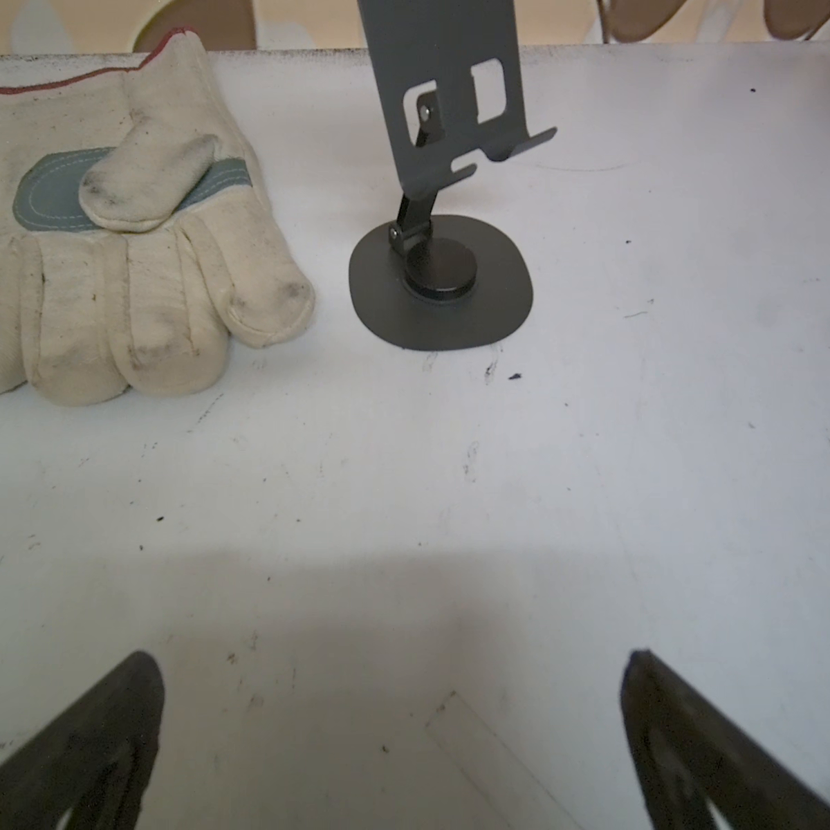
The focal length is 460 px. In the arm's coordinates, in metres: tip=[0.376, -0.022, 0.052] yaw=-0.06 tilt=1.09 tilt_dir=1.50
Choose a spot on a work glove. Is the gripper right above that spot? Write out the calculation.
Work glove: at (120, 236)
Going straight down, the gripper lands at: (389, 699)
Gap right in the picture ≈ -0.118 m
Gap up in the picture ≈ 0.163 m
Picture right, in the arm's axes = (cos(yaw), sin(yaw)) = (cos(-0.06), sin(-0.06)) = (0.998, -0.060)
Picture up, in the arm's axes = (-sin(yaw), cos(yaw)) = (0.060, 0.998)
Move = gap right · picture right + gap up · picture up = -0.118 · (0.998, -0.060) + 0.163 · (0.060, 0.998) = (-0.108, 0.170) m
New position = tip + move = (0.376, -0.022) + (-0.108, 0.170) = (0.268, 0.148) m
Distance to move = √((-0.108)² + 0.170²) = 0.201 m
Lined up (within 0.02 m)? 0.201 ≥ 0.02, so no
